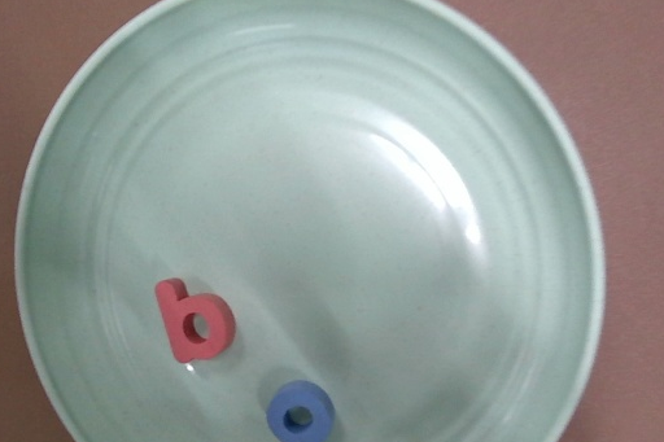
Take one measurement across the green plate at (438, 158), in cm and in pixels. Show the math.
True size ≈ 19.4 cm
Edges: (43, 383), (574, 147)
Apparent size = √((574 - 43)² + (383 - 147)²) = 581 px
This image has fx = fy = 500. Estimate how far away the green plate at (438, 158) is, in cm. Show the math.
Depth = focal length · true size / apparent size = 500 · 19.4 / 581 = 16.7 cm
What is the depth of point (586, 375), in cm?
15.0
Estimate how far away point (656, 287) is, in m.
0.169
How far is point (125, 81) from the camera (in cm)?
16.7
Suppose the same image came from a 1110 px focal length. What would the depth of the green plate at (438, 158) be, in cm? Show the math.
Depth = focal length · true size / apparent size = 1110 · 19.4 / 581 = 37.1 cm
